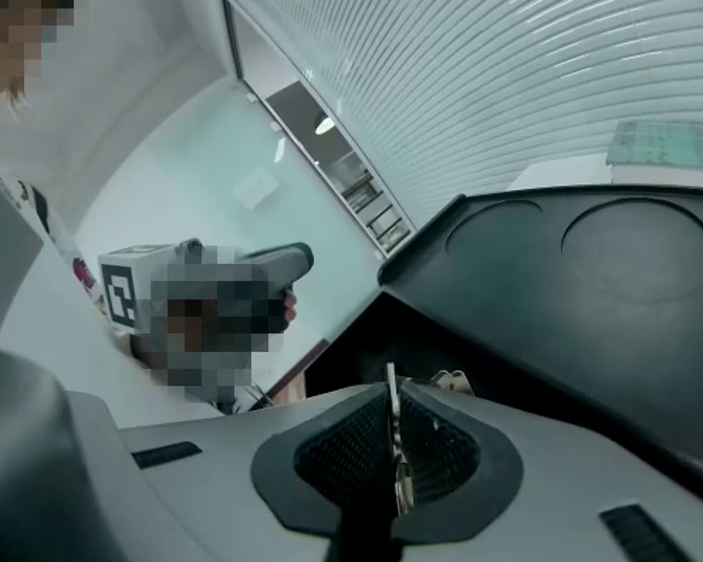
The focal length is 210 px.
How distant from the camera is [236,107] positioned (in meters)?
1.408

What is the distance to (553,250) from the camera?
91mm

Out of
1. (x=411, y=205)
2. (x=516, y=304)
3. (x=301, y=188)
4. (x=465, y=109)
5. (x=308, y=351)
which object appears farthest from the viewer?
(x=308, y=351)

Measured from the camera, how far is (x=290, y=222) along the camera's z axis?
1.678 m

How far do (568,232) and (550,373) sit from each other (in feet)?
0.299

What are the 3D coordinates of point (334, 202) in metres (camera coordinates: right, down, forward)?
(-0.155, -0.669, 1.776)

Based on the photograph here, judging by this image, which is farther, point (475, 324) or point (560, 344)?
point (475, 324)

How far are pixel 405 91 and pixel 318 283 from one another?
151.8 cm

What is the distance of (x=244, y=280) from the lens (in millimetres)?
146

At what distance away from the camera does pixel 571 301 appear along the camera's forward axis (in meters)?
0.067

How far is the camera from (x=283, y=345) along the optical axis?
177.9cm

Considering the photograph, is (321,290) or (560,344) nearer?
(560,344)

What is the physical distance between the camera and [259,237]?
1614 millimetres

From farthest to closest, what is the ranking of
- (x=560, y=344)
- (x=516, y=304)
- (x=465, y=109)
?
(x=465, y=109)
(x=516, y=304)
(x=560, y=344)

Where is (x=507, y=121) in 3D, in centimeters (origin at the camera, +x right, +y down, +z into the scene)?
(30.0, -32.5, 29.7)

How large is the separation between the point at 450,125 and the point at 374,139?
364 mm

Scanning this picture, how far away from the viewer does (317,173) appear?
1.698 meters

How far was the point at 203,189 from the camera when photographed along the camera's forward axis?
144.3 centimetres

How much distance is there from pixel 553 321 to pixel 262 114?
2155 mm

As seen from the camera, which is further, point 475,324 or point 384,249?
point 384,249

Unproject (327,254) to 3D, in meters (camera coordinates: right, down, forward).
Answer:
(-0.205, -0.220, 1.807)

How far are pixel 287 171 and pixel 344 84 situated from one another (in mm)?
1151

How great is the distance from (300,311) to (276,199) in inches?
36.32
